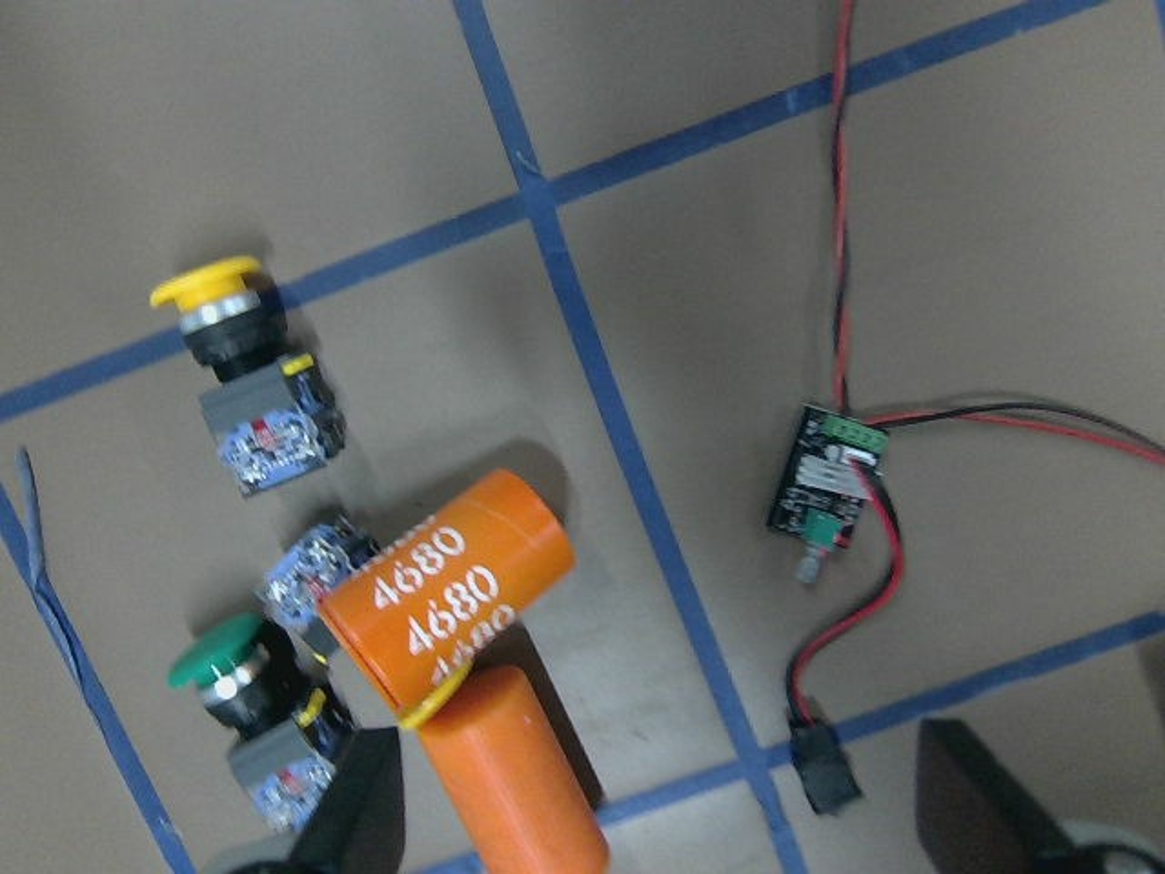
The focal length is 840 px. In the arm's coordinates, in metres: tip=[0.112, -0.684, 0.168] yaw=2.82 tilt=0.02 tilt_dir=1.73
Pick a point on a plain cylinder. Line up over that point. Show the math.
Plain cylinder: at (517, 783)
Where the gripper would land: (618, 529)
Gap right in the picture ≈ -0.040 m
Gap up in the picture ≈ -0.087 m
Picture right, in the arm's axes = (cos(yaw), sin(yaw)) = (cos(2.82), sin(2.82)) = (-0.949, 0.316)
Picture up, in the arm's axes = (-sin(yaw), cos(yaw)) = (-0.316, -0.949)
Move = gap right × picture right + gap up × picture up = -0.040 × (-0.949, 0.316) + (-0.087) × (-0.316, -0.949) = (0.065, 0.070) m
Target = tip + move = (0.112, -0.684) + (0.065, 0.070) = (0.177, -0.614) m
Distance to move = √(0.065² + 0.070²) = 0.096 m
Lined up before the move (within 0.02 m)? 0.096 ≥ 0.02, so no
